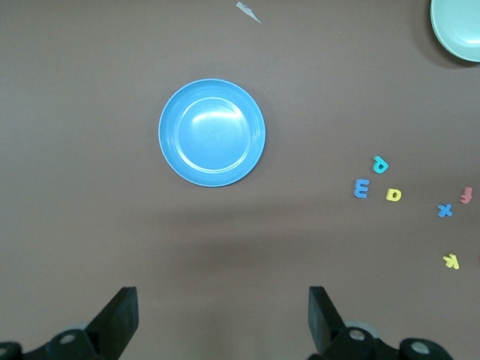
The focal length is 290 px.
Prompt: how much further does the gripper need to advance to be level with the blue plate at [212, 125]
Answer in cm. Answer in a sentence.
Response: Counting only the direction the gripper points, the blue plate at [212, 125] is ahead of the jaw tips by 40.0 cm.

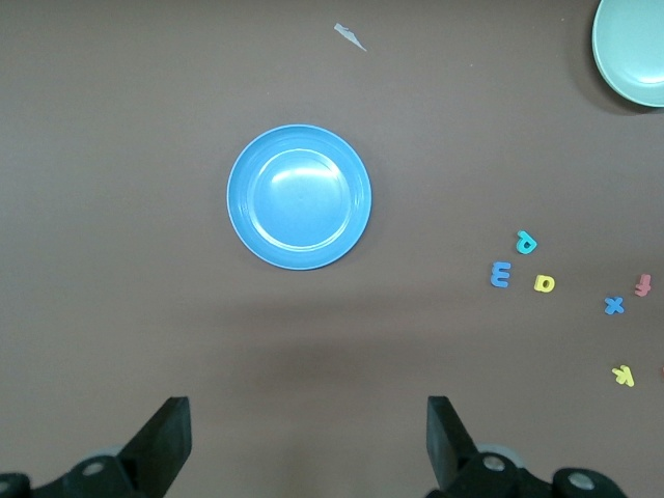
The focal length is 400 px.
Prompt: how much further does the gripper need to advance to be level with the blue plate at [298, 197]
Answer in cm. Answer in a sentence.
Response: Counting only the direction the gripper points, the blue plate at [298, 197] is ahead of the jaw tips by 41.2 cm.

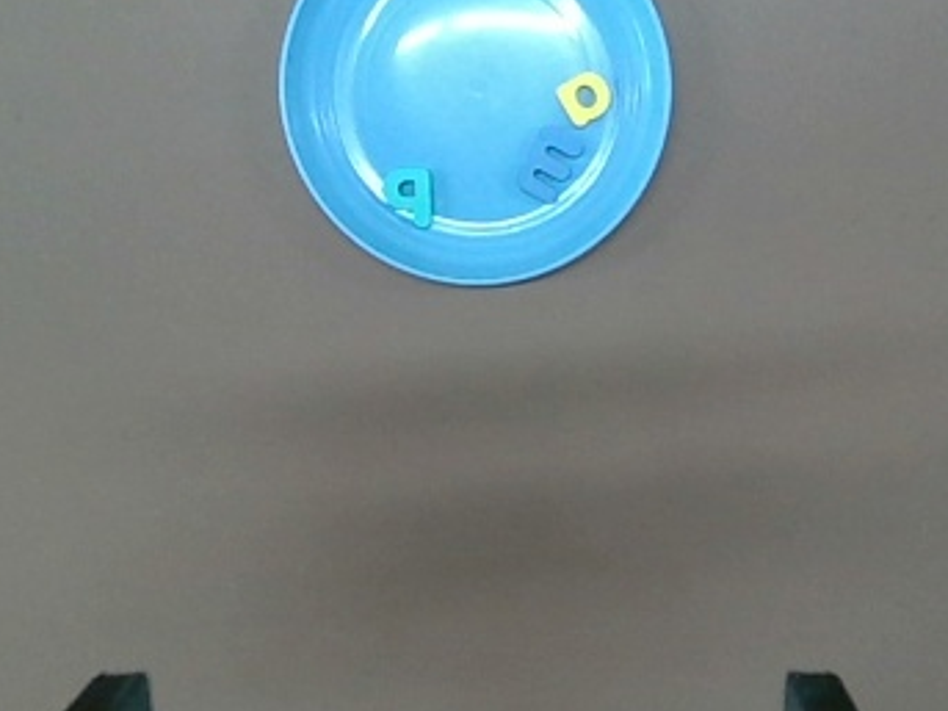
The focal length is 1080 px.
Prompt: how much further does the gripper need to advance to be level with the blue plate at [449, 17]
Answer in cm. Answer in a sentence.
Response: Counting only the direction the gripper points, the blue plate at [449, 17] is ahead of the jaw tips by 40.2 cm.

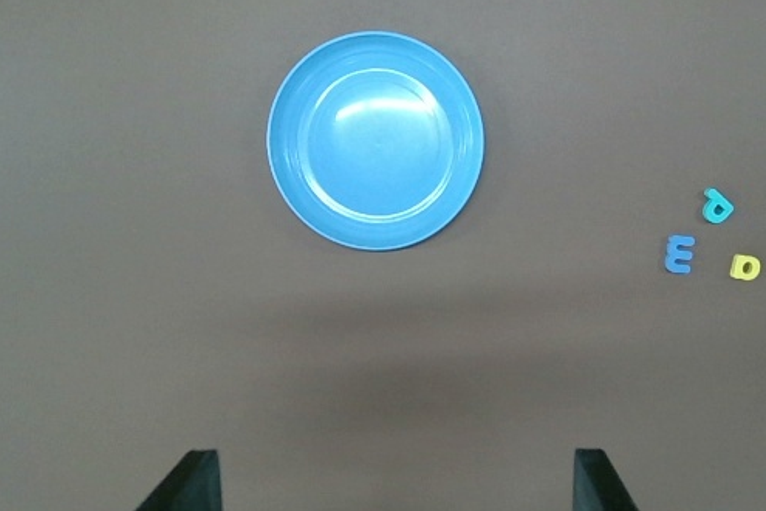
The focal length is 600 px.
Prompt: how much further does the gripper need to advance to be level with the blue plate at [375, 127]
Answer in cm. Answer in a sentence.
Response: Counting only the direction the gripper points, the blue plate at [375, 127] is ahead of the jaw tips by 40.9 cm.

